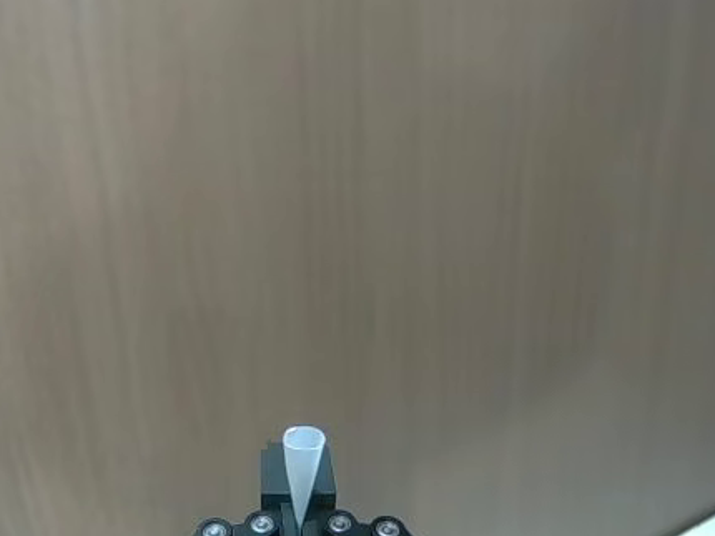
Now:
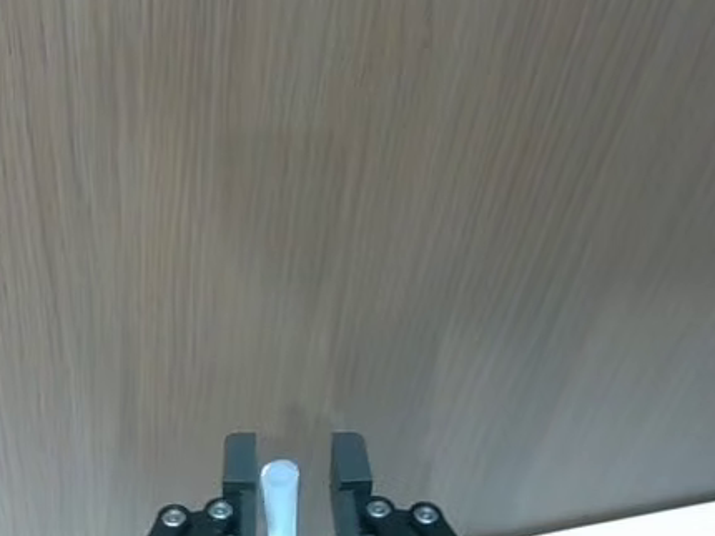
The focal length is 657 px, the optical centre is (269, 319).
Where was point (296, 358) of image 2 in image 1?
out of view
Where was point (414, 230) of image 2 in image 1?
[223, 478]
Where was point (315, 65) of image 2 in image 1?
[111, 407]
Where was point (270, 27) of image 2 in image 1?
[73, 397]
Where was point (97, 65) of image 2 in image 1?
out of view
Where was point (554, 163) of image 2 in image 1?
[305, 402]
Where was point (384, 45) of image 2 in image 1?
[154, 379]
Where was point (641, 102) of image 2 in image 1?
[347, 347]
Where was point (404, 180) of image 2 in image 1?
[202, 450]
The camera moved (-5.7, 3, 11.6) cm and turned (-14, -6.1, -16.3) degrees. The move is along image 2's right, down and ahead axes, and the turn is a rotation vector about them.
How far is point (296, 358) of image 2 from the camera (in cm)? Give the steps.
Same point in image 1: out of view, so can't triangulate
Depth by eye ~ 29.2 cm
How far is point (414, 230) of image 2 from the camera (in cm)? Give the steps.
Same point in image 1: (223, 478)
Lens distortion: small
Corrected for the turn = (223, 478) rotated by (14, 6.1, 16.3) degrees = (274, 307)
Shift in x = 274 - 414 = -140 px
Pixels from centre = 274 - 269 = 5 px
Depth = (focal length * move right - pixels from centre * move ahead) / shift = (657 * (-5.7) - 5 * 11.6) / (-140) = (-3744.9 - 58) / (-140) = -3802.9 / (-140) = 27.2 cm
